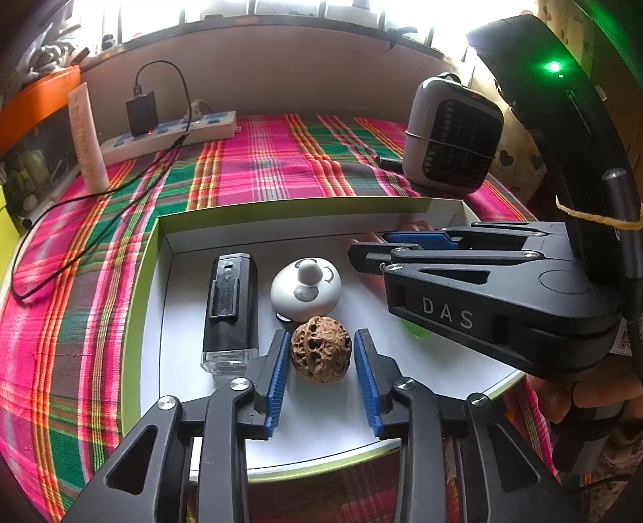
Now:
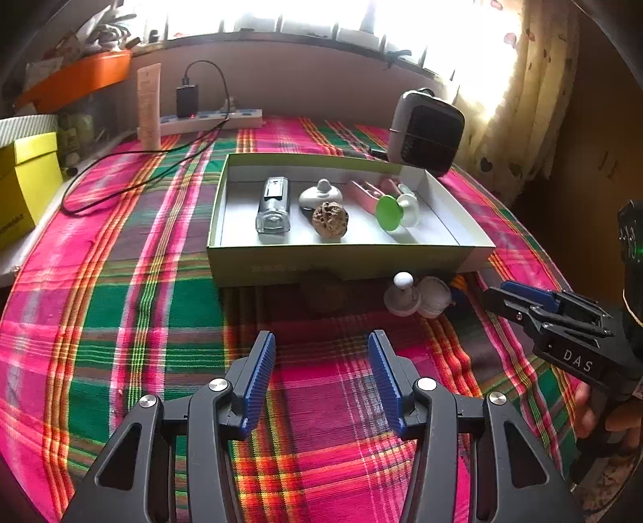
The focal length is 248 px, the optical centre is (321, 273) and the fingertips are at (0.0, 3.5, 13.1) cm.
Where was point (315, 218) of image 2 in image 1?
[294, 354]
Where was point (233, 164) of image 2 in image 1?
[169, 230]
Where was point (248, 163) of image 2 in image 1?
[190, 225]
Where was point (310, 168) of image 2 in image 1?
[287, 221]
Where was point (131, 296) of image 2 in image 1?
[83, 455]
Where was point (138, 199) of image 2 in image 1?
[72, 285]
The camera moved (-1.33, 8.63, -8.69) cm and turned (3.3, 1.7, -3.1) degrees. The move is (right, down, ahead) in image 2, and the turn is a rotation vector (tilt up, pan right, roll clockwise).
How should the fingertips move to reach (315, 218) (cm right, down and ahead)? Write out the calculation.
Match in image 1: (294, 354)
Lens distortion: small
Corrected for the turn = (294, 354) rotated by (-3.3, -1.7, 3.1) degrees = (281, 369)
Shift in y = 369 - 218 = 151 px
Pixels from centre = 369 - 273 = 96 px
Depth = (focal length × move down - pixels from centre × move ahead) / shift = (248 × 8.63 - 96 × (-8.69)) / 151 = (2140.24 - (-834.24)) / 151 = 2974.48 / 151 = 19.7 cm
Right of the camera = (x - centre x) × depth / focal length = (315 - 321) × 19.7 / 248 = -0.5 cm
Down from the camera = (y - centre y) × depth / focal length = (218 - 273) × 19.7 / 248 = -4.4 cm
From the fingertips = (right, down, depth) - fingertips = (-0.5, -4.4, 19.7) - (0.0, 3.5, 13.1) = (-0.5, -7.9, 6.6) cm
Between the fingers? no
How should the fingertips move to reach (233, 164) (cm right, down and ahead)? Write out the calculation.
Match in image 1: (169, 230)
Lens distortion: too large to triangulate
Depth by eye ≈ 22.7 cm
Right of the camera ≈ -9.0 cm
Down from the camera ≈ -11.2 cm
From the fingertips = (right, down, depth) - fingertips = (-9.0, -11.2, 22.7) - (0.0, 3.5, 13.1) = (-9.0, -14.7, 9.6) cm
Between the fingers? no
